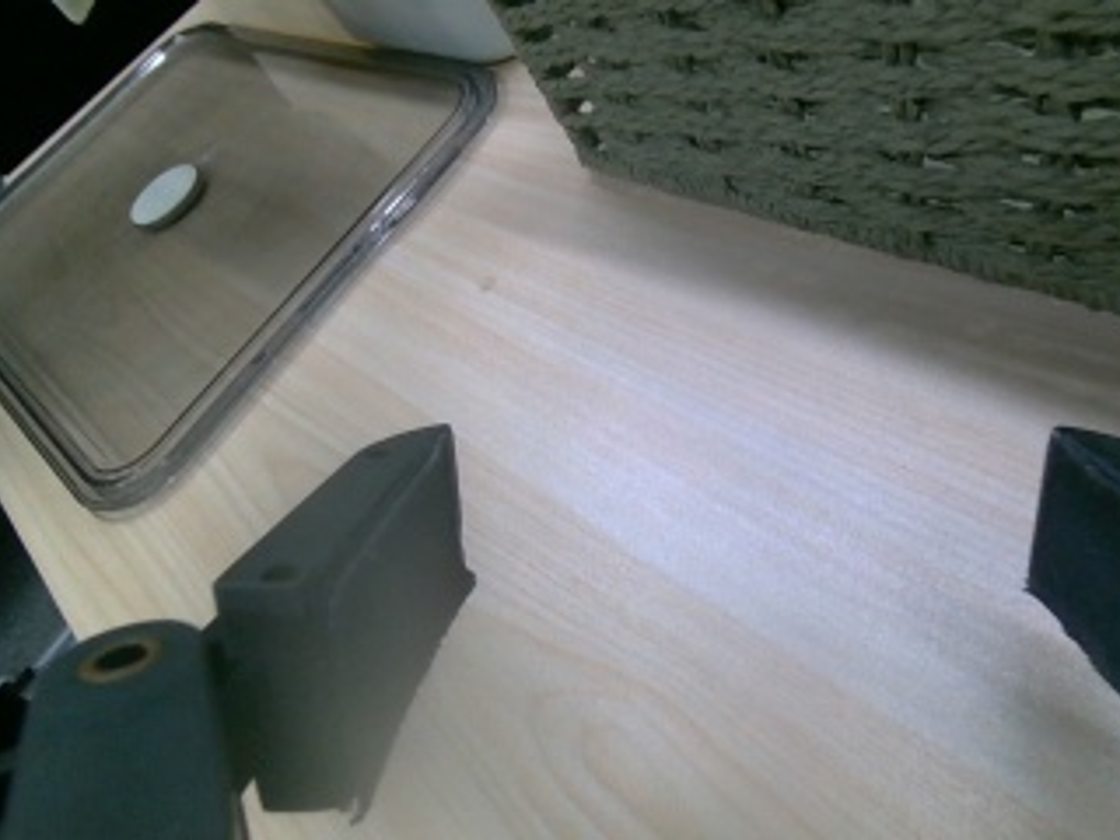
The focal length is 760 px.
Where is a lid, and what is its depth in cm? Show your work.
Location: (134, 278)
Edges: (12, 407), (368, 51)
Size in the image = sqrt((368 - 12)^2 + (407 - 51)^2) = 503 px
Real size: about 20.4 cm
Depth = focal length * real size / size in the image = 760 * 20.4 / 503 = 30.8 cm
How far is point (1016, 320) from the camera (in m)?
0.158
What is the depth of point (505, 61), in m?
0.291
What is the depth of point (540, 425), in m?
0.193
